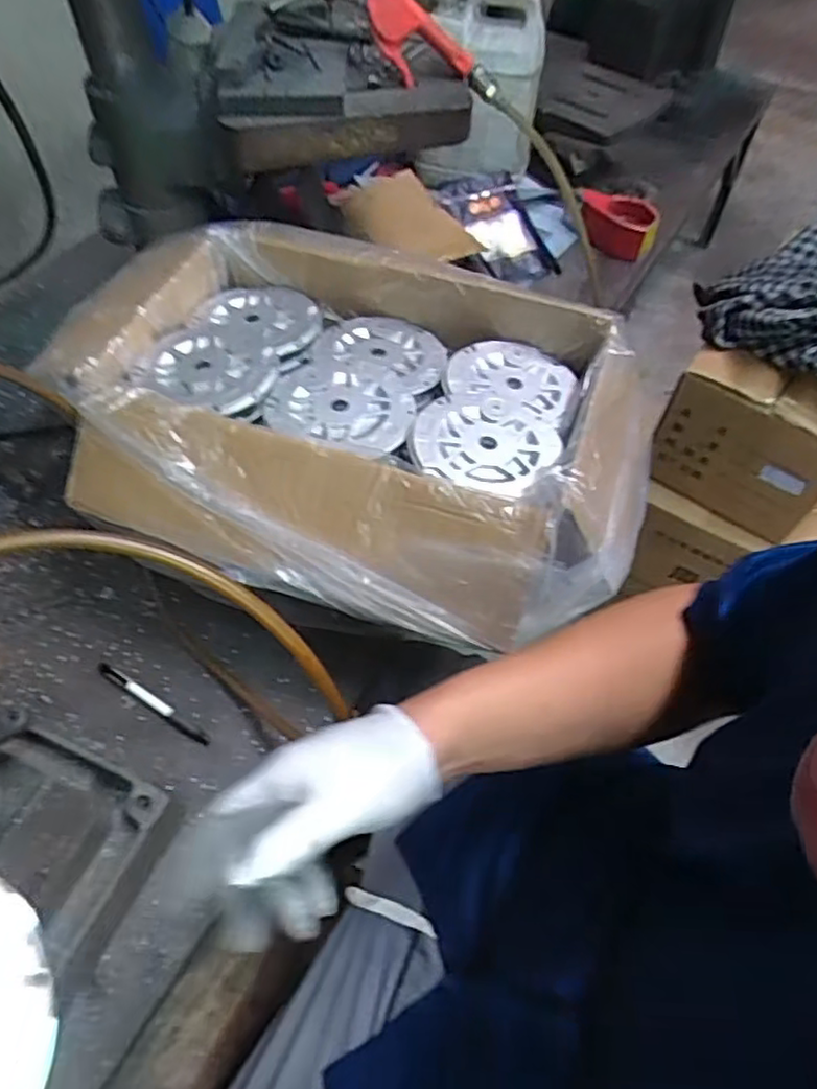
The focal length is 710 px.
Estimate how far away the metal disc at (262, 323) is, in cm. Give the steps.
Endpoints: (209, 303), (319, 334)
Physical size ≈ 12.1 cm
Size in pixels = sqrt((319 - 209)^2 + (334 - 303)^2) = 114 px
Depth = focal length * physical size / size in pixels = 710 * 12.1 / 114 = 75.4 cm
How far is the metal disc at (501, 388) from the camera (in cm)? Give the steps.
Endpoints: (448, 361), (575, 396)
Physical size ≈ 13.1 cm
Size in pixels = sqrt((575 - 448)^2 + (396 - 361)^2) = 132 px
Depth = focal length * physical size / size in pixels = 710 * 13.1 / 132 = 70.5 cm
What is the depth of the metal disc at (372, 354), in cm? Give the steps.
Endpoints: (317, 338), (440, 383)
Physical size ≈ 13.5 cm
Size in pixels = sqrt((440 - 317)^2 + (383 - 338)^2) = 131 px
Depth = focal length * physical size / size in pixels = 710 * 13.5 / 131 = 73.2 cm
